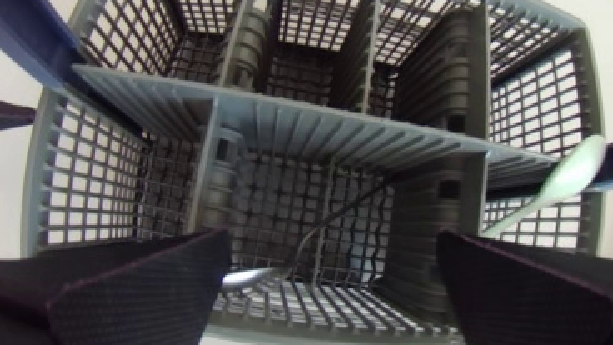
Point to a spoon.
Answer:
(552, 180)

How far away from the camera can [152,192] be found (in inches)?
8.62

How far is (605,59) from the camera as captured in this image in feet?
0.923

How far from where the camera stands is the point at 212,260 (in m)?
0.097

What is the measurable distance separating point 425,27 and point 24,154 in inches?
10.82

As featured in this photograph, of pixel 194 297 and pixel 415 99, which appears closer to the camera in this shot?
pixel 194 297

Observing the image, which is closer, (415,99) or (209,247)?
(209,247)

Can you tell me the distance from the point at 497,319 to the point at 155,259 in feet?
0.237

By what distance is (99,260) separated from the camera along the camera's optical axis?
59mm

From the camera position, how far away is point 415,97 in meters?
0.198

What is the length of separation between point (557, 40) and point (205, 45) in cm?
21.2

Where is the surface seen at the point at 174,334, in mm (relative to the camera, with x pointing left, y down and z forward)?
(31, 37, 78)

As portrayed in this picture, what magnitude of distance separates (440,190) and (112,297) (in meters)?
0.137

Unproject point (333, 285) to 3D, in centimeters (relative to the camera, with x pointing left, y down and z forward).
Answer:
(-1.6, 6.8, 21.9)

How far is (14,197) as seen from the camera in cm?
21.0

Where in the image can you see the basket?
(304, 110)

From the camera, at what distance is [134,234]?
8.51 inches

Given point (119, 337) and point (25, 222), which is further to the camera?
point (25, 222)

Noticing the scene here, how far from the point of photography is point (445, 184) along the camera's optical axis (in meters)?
0.155
